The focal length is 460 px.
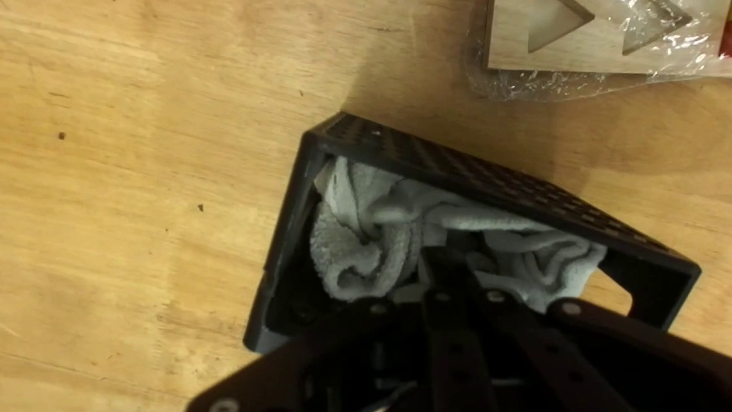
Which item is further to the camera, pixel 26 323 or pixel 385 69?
pixel 26 323

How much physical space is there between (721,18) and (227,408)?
0.931 feet

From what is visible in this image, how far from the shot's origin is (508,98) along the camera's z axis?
0.26 m

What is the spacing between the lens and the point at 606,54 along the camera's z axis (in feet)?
0.79

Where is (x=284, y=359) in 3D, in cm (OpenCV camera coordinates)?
(-1.8, 3.3, 9.9)

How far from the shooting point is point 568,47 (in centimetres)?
23.9

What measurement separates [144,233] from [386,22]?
19.7 centimetres

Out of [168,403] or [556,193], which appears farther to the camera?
[168,403]

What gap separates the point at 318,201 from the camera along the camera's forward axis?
0.658 feet

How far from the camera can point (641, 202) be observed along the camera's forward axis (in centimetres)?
27.7

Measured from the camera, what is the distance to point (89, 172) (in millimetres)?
282

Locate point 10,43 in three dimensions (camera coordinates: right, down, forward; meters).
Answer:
(-0.205, -0.094, 0.264)

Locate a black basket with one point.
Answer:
(501,196)

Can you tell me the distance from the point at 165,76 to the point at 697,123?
30.5cm

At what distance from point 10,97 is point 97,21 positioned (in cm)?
7.3

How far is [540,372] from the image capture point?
9.0cm

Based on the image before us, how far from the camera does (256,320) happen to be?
0.15 meters

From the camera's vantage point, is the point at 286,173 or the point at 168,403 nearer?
the point at 286,173
